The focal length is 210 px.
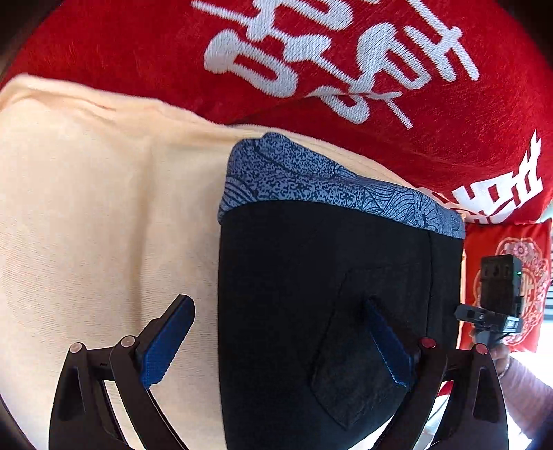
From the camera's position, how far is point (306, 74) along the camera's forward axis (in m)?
0.101

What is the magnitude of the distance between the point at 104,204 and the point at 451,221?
31.4 centimetres

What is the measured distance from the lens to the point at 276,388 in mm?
80

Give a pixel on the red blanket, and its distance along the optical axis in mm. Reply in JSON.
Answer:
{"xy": [311, 69], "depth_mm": 97}

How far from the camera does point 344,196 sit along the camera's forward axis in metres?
0.105

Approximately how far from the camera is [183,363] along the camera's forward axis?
13.2 cm

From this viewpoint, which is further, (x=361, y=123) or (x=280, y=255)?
(x=361, y=123)

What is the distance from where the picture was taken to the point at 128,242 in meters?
0.123

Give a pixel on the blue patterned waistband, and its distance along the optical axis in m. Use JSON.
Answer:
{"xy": [328, 187], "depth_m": 0.102}

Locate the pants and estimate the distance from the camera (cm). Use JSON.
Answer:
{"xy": [311, 294], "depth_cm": 9.5}

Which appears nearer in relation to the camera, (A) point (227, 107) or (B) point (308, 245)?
(B) point (308, 245)

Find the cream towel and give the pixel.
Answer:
[86, 208]

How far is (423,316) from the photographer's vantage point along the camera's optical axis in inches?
5.33

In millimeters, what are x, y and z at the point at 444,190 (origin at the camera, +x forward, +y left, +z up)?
(241, -246, 68)

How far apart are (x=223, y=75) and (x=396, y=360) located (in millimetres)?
181

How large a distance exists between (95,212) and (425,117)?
26.2 cm

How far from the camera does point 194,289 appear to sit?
0.471ft

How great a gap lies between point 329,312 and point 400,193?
9.7 centimetres

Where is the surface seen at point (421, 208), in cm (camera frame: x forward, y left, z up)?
(14.9, -11.9, 2.3)

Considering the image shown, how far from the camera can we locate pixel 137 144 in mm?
126
